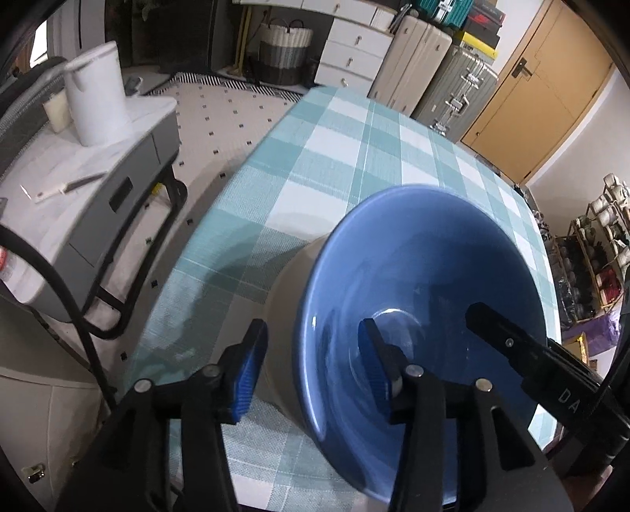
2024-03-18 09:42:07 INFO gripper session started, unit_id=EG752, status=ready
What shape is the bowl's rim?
Round
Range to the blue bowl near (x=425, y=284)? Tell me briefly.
I'd estimate 0.159 meters.
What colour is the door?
Brown
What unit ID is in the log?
EG752
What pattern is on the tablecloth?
It has a checked pattern.
